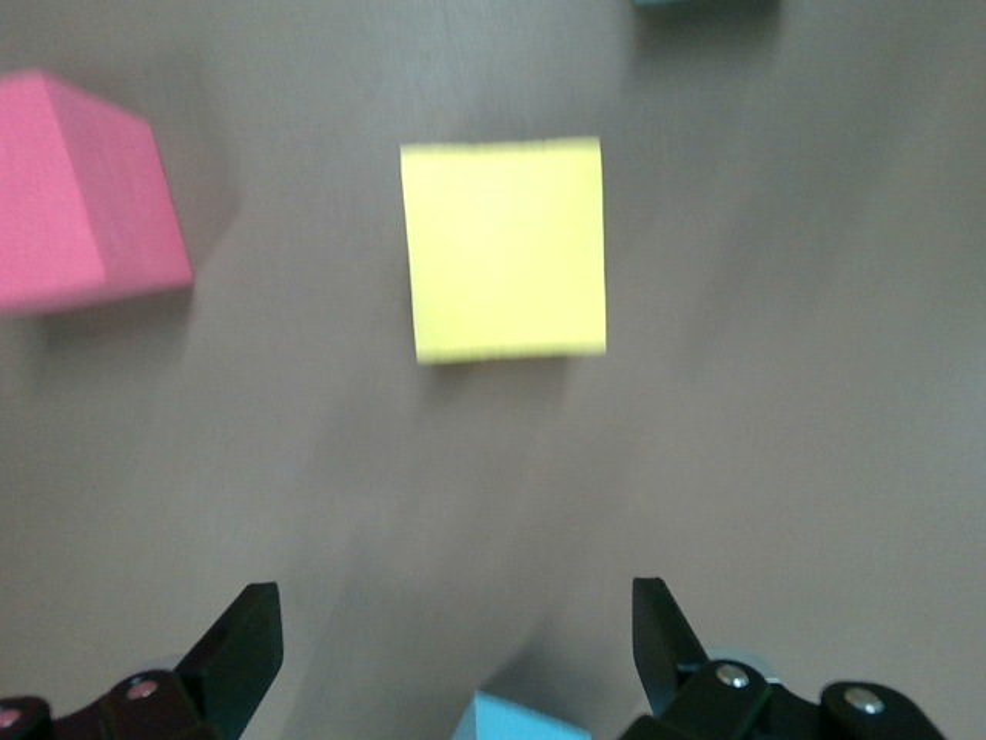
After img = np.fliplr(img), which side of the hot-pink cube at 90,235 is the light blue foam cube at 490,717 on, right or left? Left
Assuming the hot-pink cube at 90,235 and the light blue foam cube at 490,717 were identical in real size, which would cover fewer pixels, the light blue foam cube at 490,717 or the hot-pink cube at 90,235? The light blue foam cube
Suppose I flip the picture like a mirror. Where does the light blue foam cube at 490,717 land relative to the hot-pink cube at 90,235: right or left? Left
